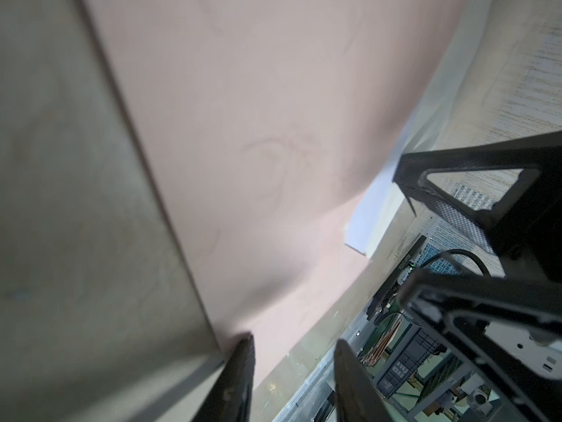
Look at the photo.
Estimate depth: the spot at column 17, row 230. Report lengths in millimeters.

approximately 32 mm

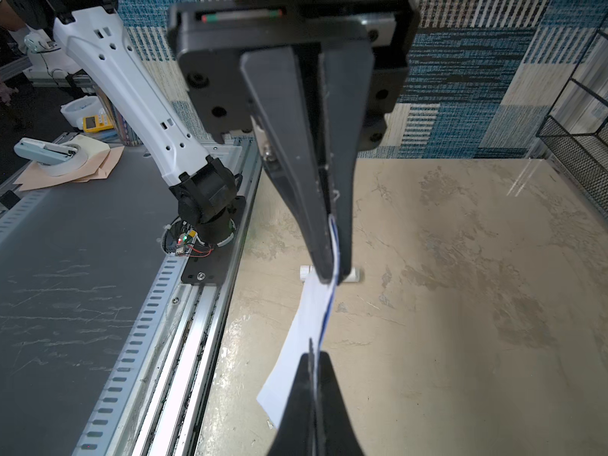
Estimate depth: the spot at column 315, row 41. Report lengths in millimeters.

approximately 91 mm

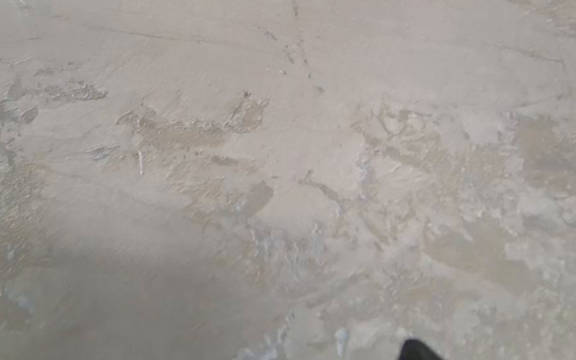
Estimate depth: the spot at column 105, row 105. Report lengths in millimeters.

approximately 207 mm

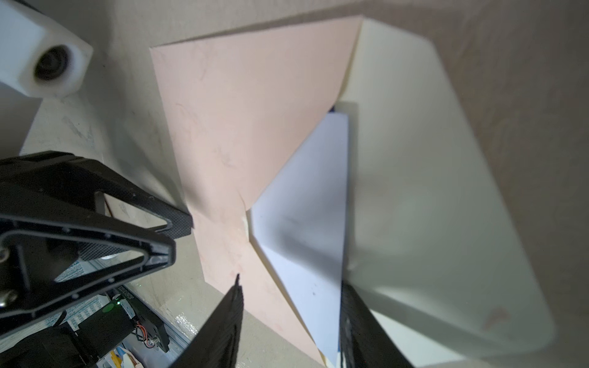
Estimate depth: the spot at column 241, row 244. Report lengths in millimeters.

approximately 129 mm

